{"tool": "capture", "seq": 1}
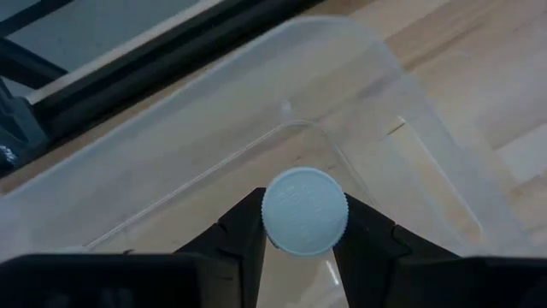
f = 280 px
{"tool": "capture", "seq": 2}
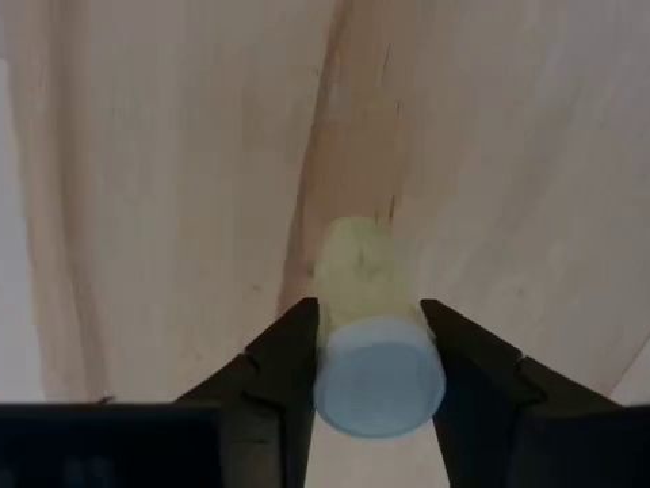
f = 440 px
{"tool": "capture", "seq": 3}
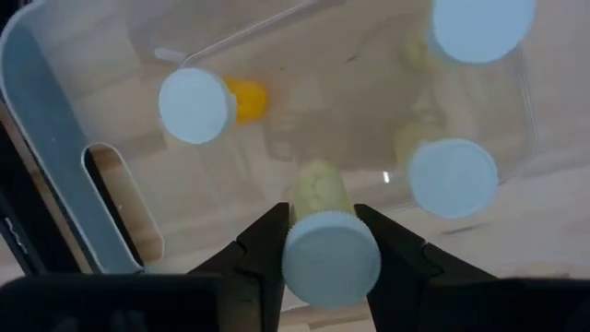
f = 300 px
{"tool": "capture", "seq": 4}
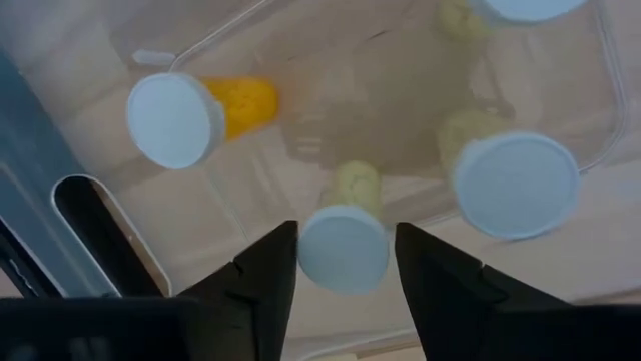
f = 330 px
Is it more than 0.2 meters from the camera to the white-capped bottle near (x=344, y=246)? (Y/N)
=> N
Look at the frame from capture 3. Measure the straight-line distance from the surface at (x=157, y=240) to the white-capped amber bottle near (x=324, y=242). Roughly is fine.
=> 0.17 meters
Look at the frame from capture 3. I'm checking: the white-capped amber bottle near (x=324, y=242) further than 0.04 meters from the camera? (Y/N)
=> Y
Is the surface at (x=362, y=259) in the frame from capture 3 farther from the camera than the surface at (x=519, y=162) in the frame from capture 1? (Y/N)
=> N
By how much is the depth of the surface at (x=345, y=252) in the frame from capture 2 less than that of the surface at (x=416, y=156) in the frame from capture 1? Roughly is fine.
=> 0.03 meters
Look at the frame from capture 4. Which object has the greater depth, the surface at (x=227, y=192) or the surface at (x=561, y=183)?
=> The surface at (x=227, y=192)
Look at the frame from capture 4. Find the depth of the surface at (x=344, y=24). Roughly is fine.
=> 0.13 meters
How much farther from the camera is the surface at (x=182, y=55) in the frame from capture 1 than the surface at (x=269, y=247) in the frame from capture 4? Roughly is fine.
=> 0.08 meters
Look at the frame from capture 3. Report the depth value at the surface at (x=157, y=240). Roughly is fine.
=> 0.20 meters
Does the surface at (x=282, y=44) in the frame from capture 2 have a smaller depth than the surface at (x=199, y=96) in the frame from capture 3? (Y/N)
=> N
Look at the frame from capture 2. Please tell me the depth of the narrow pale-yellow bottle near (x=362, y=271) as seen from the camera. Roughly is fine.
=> 0.11 meters
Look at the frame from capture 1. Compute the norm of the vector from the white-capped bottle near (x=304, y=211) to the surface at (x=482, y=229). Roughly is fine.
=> 0.13 meters
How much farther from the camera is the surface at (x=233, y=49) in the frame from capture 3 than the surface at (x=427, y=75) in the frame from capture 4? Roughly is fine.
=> 0.03 meters
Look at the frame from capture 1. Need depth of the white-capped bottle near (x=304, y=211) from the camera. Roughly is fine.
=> 0.09 meters
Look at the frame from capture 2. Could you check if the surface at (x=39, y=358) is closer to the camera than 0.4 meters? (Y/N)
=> Y
